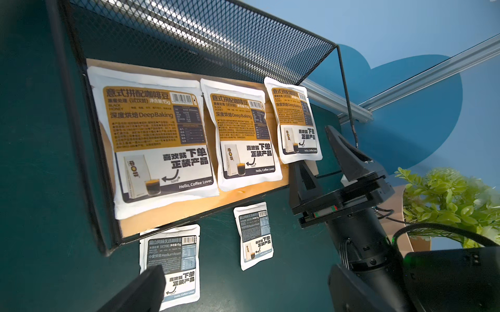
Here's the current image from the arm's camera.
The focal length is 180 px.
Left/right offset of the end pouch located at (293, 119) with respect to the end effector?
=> right by 7.0 centimetres
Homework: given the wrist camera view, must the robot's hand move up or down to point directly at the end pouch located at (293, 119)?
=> up
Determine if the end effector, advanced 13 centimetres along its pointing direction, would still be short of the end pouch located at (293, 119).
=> yes
